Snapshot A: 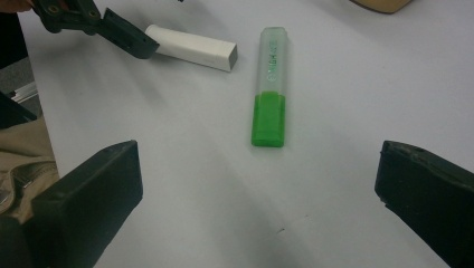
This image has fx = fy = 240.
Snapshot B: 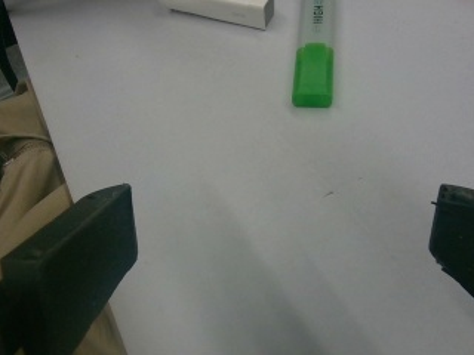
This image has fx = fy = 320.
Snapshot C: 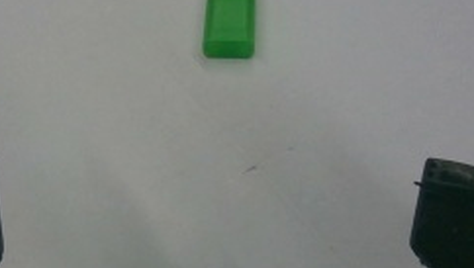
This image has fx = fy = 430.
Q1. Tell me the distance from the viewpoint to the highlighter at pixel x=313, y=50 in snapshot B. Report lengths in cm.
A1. 20.0

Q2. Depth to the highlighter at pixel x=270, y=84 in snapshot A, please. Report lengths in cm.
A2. 19.4

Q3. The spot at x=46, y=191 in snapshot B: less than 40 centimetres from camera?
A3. Yes

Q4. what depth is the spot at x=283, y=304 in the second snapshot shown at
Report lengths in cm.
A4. 14.3

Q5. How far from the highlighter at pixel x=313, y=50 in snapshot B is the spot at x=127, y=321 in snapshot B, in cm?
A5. 18.3

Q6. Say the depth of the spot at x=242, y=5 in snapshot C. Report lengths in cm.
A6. 20.3

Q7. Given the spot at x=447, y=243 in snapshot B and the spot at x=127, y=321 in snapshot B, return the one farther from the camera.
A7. spot at x=127, y=321 in snapshot B

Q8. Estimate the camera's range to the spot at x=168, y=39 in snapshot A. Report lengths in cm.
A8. 22.4

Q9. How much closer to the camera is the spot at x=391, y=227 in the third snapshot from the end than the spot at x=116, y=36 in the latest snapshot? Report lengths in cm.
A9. 6.3

